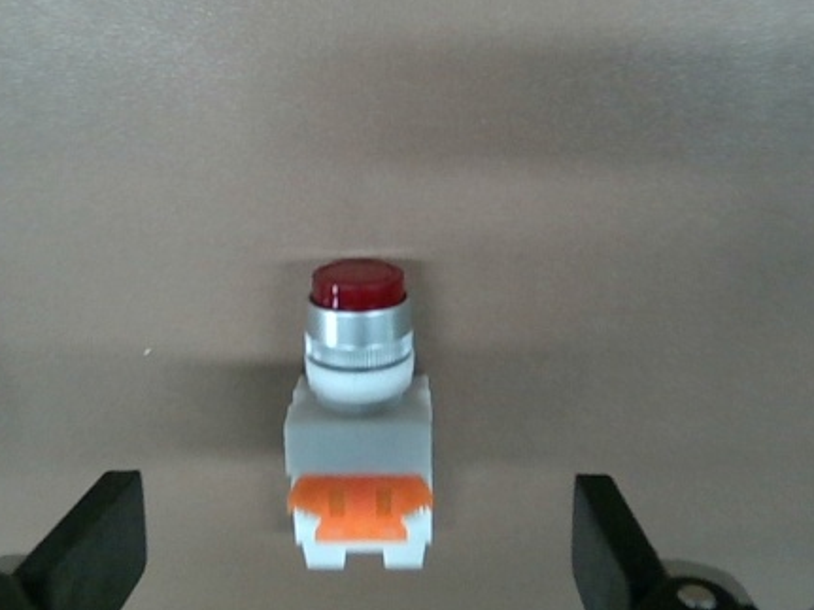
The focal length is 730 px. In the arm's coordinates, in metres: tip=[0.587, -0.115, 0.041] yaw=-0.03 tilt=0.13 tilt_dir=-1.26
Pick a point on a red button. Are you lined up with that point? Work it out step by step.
Red button: at (357, 418)
Going straight down, the gripper lands at: (359, 471)
Gap right in the picture ≈ 0.000 m
Gap up in the picture ≈ 0.013 m
Picture right, in the arm's axes = (cos(yaw), sin(yaw)) = (cos(-0.03), sin(-0.03)) = (1.000, -0.030)
Picture up, in the arm's axes = (-sin(yaw), cos(yaw)) = (0.030, 1.000)
Move = gap right * picture right + gap up * picture up = 0.000 * (1.000, -0.030) + 0.013 * (0.030, 1.000) = (0.000, 0.013) m
Target = tip + move = (0.587, -0.115) + (0.000, 0.013) = (0.587, -0.102) m
Distance to move = sqrt(0.000^2 + 0.013^2) = 0.013 m
Lined up (within 0.02 m)? 0.013 < 0.02, so yes
